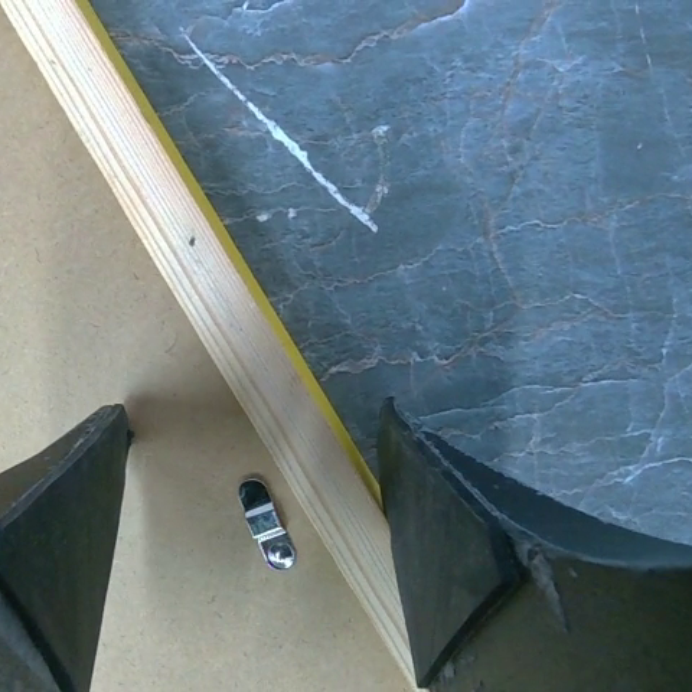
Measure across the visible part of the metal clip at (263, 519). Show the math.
Physical span: about 2.5 cm
Edge pixels: (245, 479), (285, 568)
Apparent span = sqrt((285 - 245)^2 + (568 - 479)^2) = 98 px
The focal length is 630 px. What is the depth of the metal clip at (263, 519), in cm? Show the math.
Distance = focal length * physical span / apparent span = 630 * 2.5 / 98 = 16.1 cm
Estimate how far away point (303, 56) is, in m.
0.151
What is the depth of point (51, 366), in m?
0.158
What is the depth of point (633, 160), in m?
0.143
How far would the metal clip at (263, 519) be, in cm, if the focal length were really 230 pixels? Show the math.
Distance = focal length * physical span / apparent span = 230 * 2.5 / 98 = 5.9 cm
